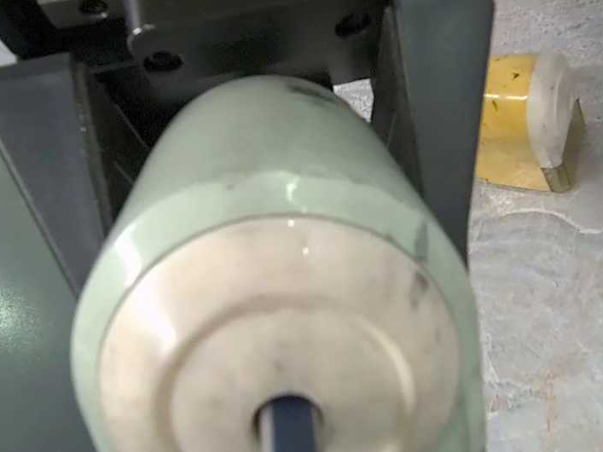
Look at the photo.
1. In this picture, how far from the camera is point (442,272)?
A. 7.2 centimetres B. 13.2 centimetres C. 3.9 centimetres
A. 7.2 centimetres
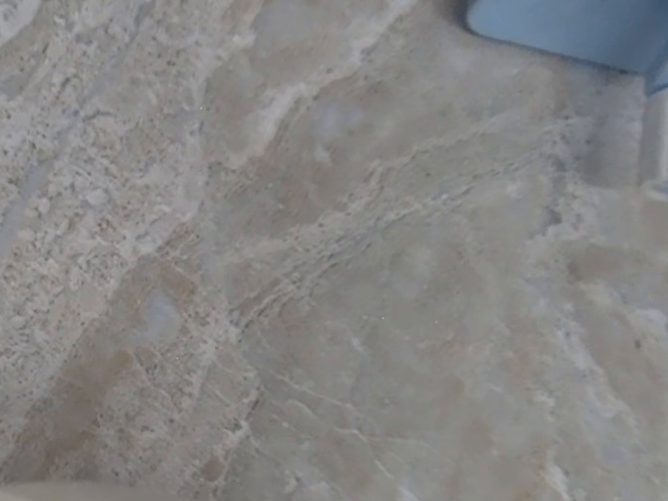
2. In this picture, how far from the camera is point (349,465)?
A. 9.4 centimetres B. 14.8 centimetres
B. 14.8 centimetres
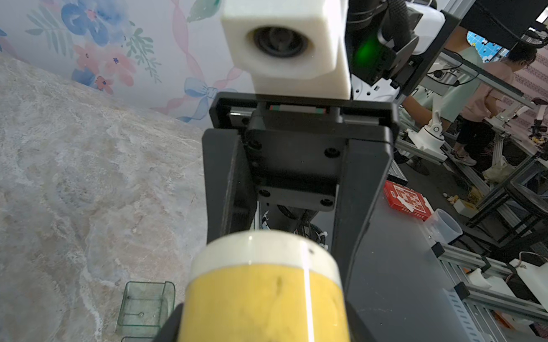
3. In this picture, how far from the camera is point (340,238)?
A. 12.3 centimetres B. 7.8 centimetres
A. 12.3 centimetres
